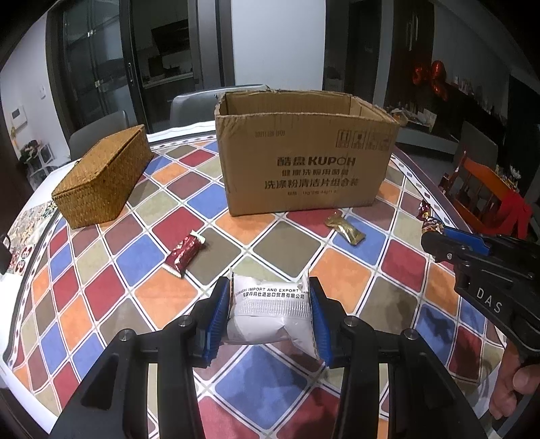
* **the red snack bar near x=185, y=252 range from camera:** 24.3 cm
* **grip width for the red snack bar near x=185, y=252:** 2.8 cm
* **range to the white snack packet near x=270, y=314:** 9.1 cm
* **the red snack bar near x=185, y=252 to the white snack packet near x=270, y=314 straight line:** 18.4 cm
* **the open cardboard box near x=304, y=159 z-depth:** 23.9 cm
